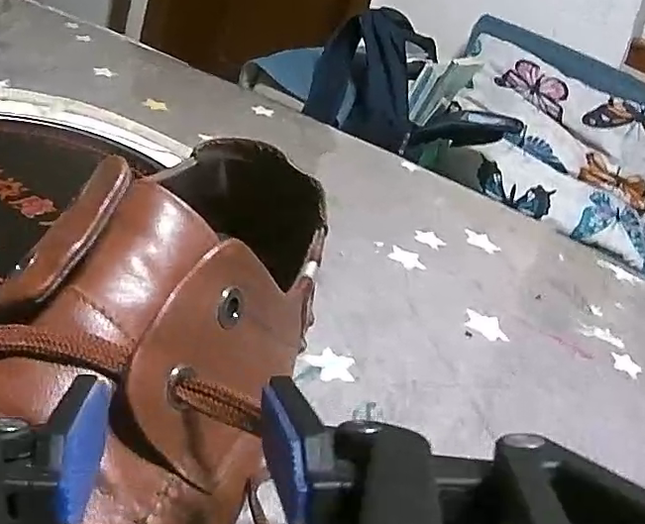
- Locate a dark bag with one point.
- (371, 74)
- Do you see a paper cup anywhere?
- no
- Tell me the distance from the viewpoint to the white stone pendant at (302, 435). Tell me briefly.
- I don't see the white stone pendant anywhere in the frame.
